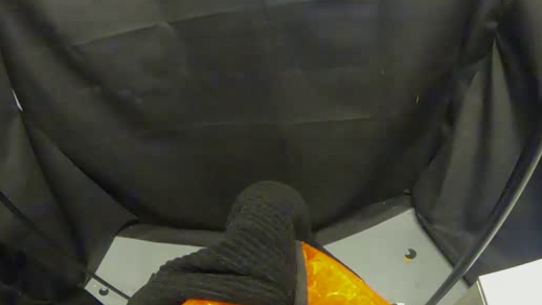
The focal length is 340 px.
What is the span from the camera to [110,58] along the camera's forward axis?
858 mm

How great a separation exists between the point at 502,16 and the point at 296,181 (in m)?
0.82

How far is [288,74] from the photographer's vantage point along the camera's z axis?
0.86 meters

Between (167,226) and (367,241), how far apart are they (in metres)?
0.75

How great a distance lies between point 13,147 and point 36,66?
340mm

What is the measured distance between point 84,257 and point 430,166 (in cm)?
137.6

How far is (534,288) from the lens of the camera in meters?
0.38

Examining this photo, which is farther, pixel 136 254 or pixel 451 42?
pixel 136 254

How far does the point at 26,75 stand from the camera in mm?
875

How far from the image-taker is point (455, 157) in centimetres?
97.2

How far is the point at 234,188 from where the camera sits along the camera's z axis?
108.5 centimetres

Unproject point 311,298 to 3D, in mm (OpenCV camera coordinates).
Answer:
(12, 56, 102)

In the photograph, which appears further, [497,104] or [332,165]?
[332,165]

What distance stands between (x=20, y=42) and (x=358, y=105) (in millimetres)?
1096

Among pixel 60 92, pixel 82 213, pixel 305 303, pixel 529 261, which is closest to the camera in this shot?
pixel 305 303

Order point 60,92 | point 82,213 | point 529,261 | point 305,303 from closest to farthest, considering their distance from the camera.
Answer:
point 305,303 → point 529,261 → point 60,92 → point 82,213

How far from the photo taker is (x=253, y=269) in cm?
11.5

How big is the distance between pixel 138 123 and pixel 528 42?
1.12m

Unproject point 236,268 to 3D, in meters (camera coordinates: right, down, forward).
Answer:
(-0.012, 0.048, 0.115)

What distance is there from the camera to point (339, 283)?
4.34 inches

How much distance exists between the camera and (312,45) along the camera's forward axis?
2.666 ft

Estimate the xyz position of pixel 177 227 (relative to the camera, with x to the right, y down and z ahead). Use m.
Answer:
(-0.365, 0.343, 1.257)

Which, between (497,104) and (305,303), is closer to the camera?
(305,303)
